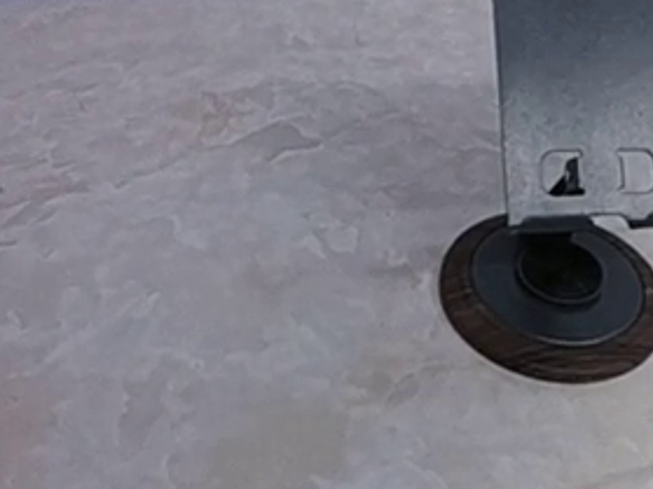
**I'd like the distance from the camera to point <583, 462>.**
About 266mm from the camera.

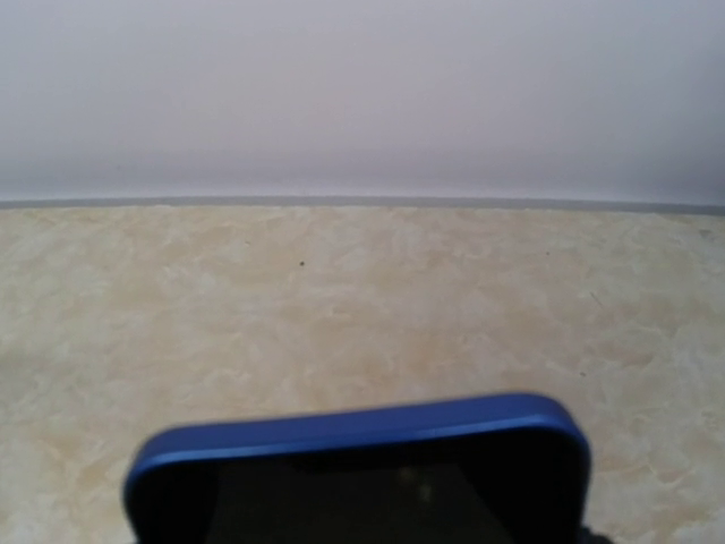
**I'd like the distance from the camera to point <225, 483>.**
About 78mm from the camera.

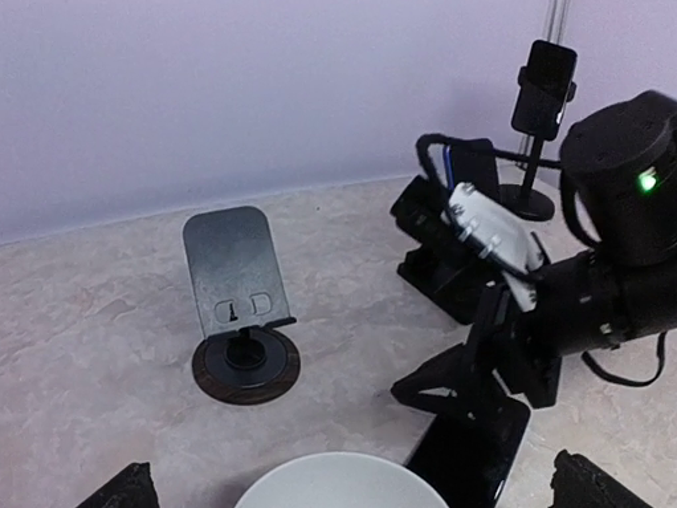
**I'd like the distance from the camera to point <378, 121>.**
About 742mm from the camera.

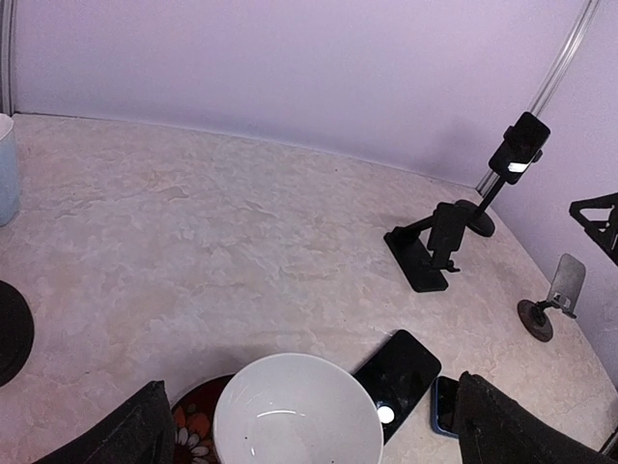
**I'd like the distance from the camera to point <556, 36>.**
About 618mm from the camera.

